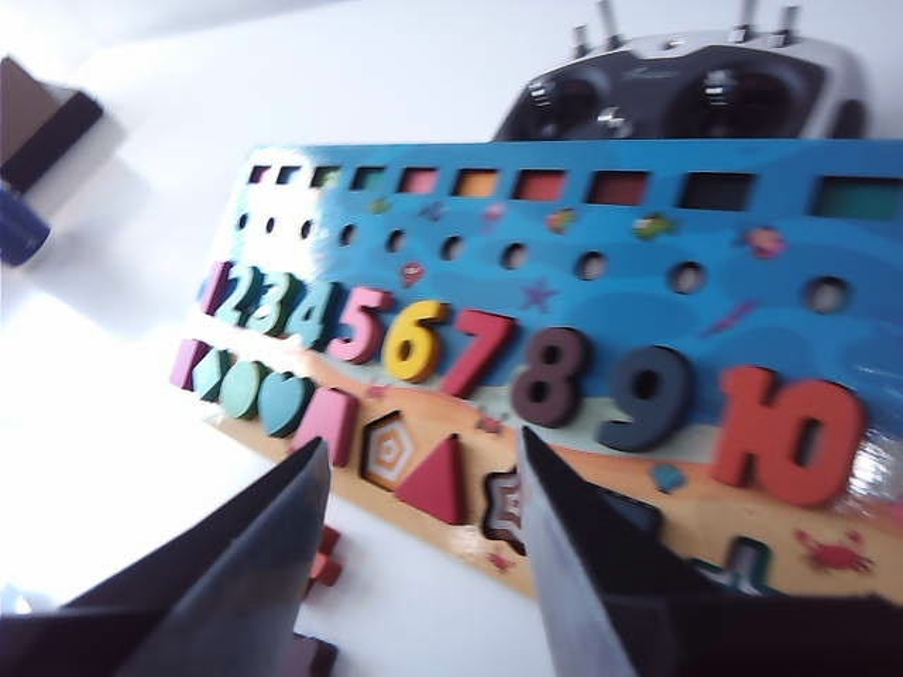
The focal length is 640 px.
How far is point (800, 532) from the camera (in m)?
0.19
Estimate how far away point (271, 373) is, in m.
0.36
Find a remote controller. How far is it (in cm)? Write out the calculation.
Pixel: (676, 86)
Edges: (548, 70), (860, 67)
Size in the image = √((860 - 548)² + (70 - 67)²) = 312 px
Actual size ≈ 14.5 cm
Depth = focal length × actual size / size in the image = 640 × 14.5 / 312 = 29.7 cm
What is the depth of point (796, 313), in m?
0.21
